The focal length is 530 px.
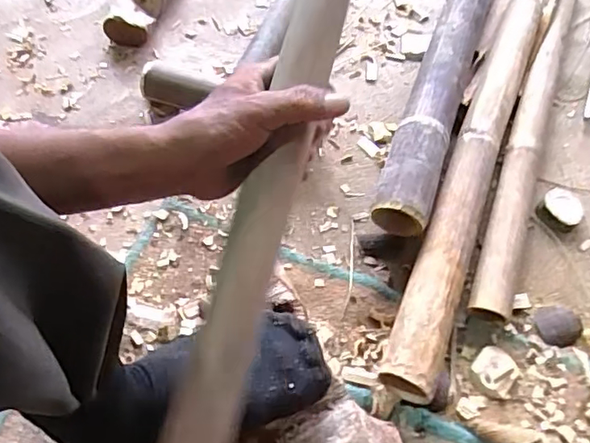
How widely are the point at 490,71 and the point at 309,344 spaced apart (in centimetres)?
47.7

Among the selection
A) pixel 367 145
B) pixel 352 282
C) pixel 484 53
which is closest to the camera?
pixel 352 282

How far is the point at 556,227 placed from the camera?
680mm

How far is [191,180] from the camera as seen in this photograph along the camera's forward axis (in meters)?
0.369

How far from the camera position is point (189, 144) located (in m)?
0.350

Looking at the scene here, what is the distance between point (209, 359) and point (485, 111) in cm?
50.6

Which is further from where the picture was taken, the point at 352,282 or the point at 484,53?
the point at 484,53

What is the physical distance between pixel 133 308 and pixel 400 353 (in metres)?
0.282

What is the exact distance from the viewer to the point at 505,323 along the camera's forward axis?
0.599m

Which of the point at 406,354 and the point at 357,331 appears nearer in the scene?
the point at 406,354

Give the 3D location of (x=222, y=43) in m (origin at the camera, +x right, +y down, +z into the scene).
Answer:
(-0.113, -0.277, 0.783)

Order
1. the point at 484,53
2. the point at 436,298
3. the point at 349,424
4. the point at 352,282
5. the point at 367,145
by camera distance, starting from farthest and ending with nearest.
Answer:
1. the point at 484,53
2. the point at 367,145
3. the point at 352,282
4. the point at 436,298
5. the point at 349,424

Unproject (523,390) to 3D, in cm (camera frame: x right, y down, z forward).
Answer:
(22.6, 16.5, 58.1)

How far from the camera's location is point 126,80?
724mm

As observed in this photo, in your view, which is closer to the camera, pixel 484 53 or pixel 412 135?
pixel 412 135

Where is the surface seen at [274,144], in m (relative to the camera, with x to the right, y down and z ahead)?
(-0.015, -0.055, 0.368)

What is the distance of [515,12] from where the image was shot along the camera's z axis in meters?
0.815

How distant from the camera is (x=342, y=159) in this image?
0.707m

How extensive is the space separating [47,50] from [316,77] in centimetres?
56.2

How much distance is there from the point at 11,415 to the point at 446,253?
468 mm

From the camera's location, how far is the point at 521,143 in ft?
2.292

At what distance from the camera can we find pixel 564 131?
75.2cm

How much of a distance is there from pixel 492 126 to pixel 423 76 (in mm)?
109
